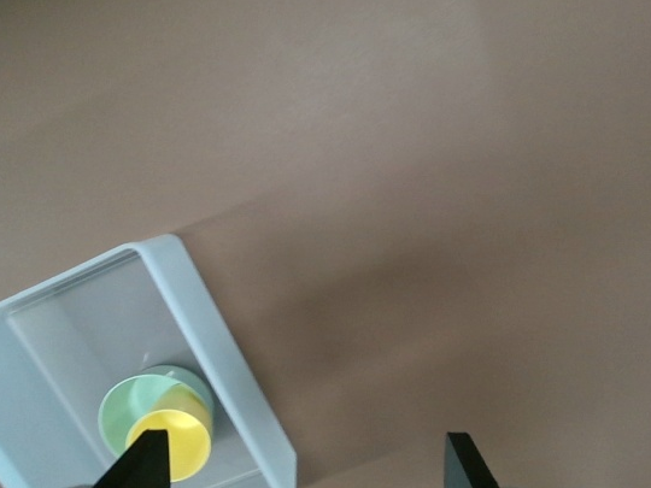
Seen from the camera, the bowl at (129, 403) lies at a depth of 0.494 m.
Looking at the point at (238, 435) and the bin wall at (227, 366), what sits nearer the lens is the bin wall at (227, 366).
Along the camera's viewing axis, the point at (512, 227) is 0.478 m out.
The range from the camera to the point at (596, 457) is 0.539 m.
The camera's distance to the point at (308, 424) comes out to 0.545 m.
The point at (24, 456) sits 0.485 m from the camera.
